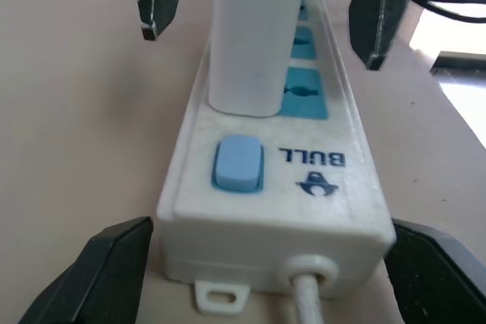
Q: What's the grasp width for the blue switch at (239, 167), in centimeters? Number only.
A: 1.2
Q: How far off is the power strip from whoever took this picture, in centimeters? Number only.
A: 7.9
